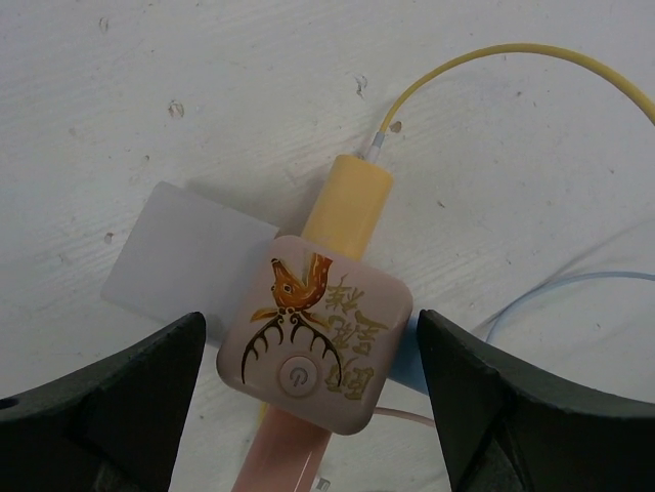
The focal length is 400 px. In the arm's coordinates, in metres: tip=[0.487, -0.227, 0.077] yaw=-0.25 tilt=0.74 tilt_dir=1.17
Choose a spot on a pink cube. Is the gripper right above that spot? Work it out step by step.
Pink cube: pixel (312, 334)
Spot straight below the gripper: (312, 315)
Error right in the picture ≈ -0.001 m
Error up in the picture ≈ -0.002 m
Picture right, in the arm's axes = (cos(yaw), sin(yaw)) = (cos(-0.25), sin(-0.25)) = (0.969, -0.247)
Picture up, in the arm's axes = (-sin(yaw), cos(yaw)) = (0.247, 0.969)
Move = error right × picture right + error up × picture up = -0.001 × (0.969, -0.247) + (-0.002) × (0.247, 0.969) = (-0.001, -0.002) m
New position = tip + move = (0.487, -0.227) + (-0.001, -0.002) = (0.486, -0.229) m
Distance to move = √((-0.001)² + (-0.002)²) = 0.002 m
Lined up (within 0.02 m)? 0.002 < 0.02, so yes
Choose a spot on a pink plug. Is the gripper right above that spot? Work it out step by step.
Pink plug: pixel (281, 452)
Spot straight below the gripper: (312, 315)
Error right in the picture ≈ -0.013 m
Error up in the picture ≈ -0.048 m
Picture right, in the arm's axes = (cos(yaw), sin(yaw)) = (cos(-0.25), sin(-0.25)) = (0.969, -0.247)
Picture up, in the arm's axes = (-sin(yaw), cos(yaw)) = (0.247, 0.969)
Move = error right × picture right + error up × picture up = -0.013 × (0.969, -0.247) + (-0.048) × (0.247, 0.969) = (-0.024, -0.043) m
New position = tip + move = (0.487, -0.227) + (-0.024, -0.043) = (0.463, -0.270) m
Distance to move = √((-0.024)² + (-0.043)²) = 0.049 m
Lined up (within 0.02 m)? 0.049 ≥ 0.02, so no
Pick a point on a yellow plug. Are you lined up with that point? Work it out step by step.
Yellow plug: pixel (350, 199)
Spot straight below the gripper: (312, 315)
Error right in the picture ≈ 0.016 m
Error up in the picture ≈ 0.043 m
Picture right, in the arm's axes = (cos(yaw), sin(yaw)) = (cos(-0.25), sin(-0.25)) = (0.969, -0.247)
Picture up, in the arm's axes = (-sin(yaw), cos(yaw)) = (0.247, 0.969)
Move = error right × picture right + error up × picture up = 0.016 × (0.969, -0.247) + 0.043 × (0.247, 0.969) = (0.026, 0.038) m
New position = tip + move = (0.487, -0.227) + (0.026, 0.038) = (0.513, -0.189) m
Distance to move = √(0.026² + 0.038²) = 0.046 m
Lined up (within 0.02 m)? 0.046 ≥ 0.02, so no
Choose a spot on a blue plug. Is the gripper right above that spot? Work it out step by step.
Blue plug: pixel (404, 354)
Spot straight below the gripper: (312, 315)
Error right in the picture ≈ 0.034 m
Error up in the picture ≈ -0.015 m
Picture right, in the arm's axes = (cos(yaw), sin(yaw)) = (cos(-0.25), sin(-0.25)) = (0.969, -0.247)
Picture up, in the arm's axes = (-sin(yaw), cos(yaw)) = (0.247, 0.969)
Move = error right × picture right + error up × picture up = 0.034 × (0.969, -0.247) + (-0.015) × (0.247, 0.969) = (0.029, -0.023) m
New position = tip + move = (0.487, -0.227) + (0.029, -0.023) = (0.516, -0.250) m
Distance to move = √(0.029² + (-0.023)²) = 0.037 m
Lined up (within 0.02 m)? 0.037 ≥ 0.02, so no
